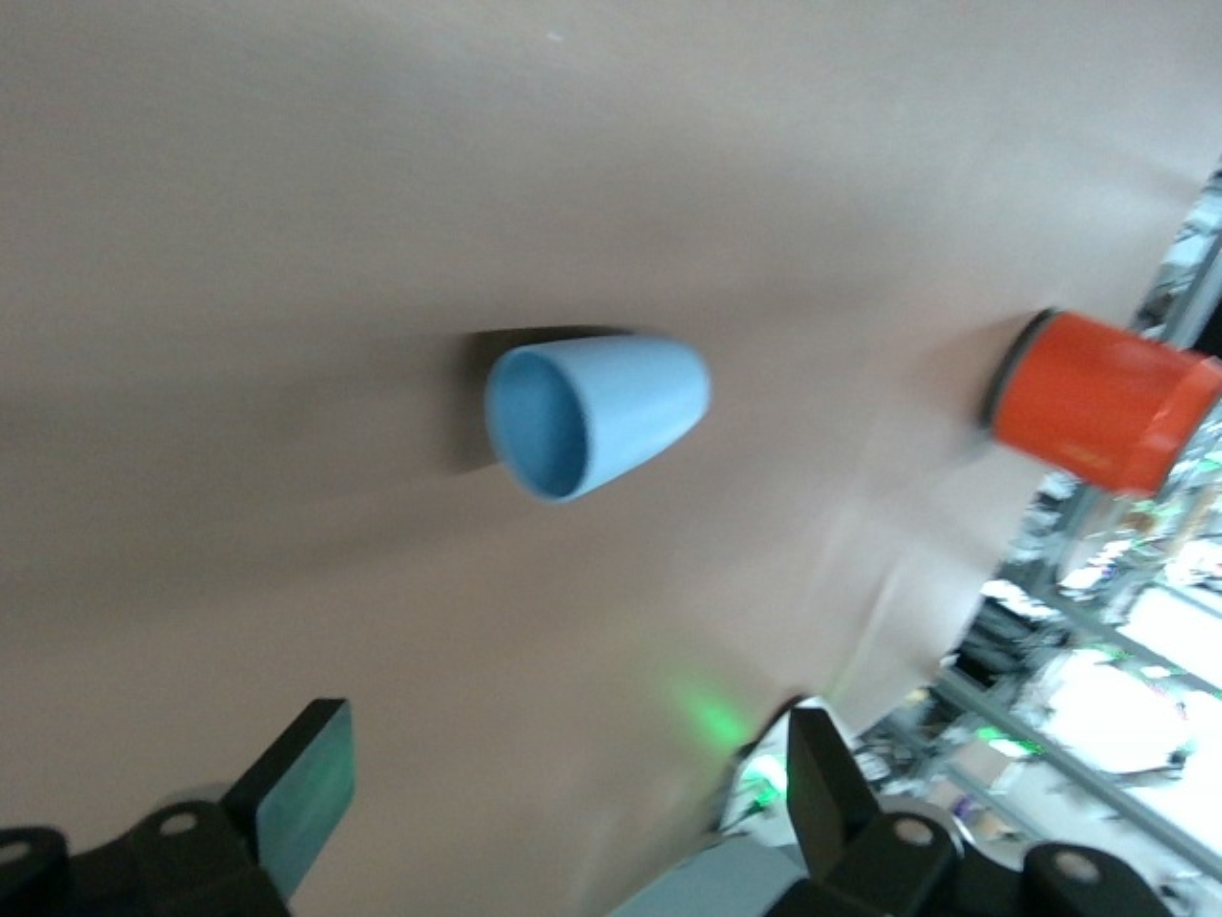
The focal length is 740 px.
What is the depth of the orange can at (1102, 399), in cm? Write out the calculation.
Actual span: about 16.4 cm
Endpoints: (1071, 470), (1132, 332)
Span in the image = sqrt((1132 - 1071)^2 + (470 - 332)^2) = 151 px
Distance = focal length * actual span / span in the image = 740 * 16.4 / 151 = 80.4 cm
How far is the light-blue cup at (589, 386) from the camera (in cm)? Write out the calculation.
Actual span: about 6.9 cm
Endpoints: (565, 340), (631, 467)
Span in the image = sqrt((631 - 565)^2 + (467 - 340)^2) = 143 px
Distance = focal length * actual span / span in the image = 740 * 6.9 / 143 = 35.7 cm
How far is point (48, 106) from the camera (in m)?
0.219
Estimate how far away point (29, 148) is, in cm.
22.1
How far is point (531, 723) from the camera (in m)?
0.553
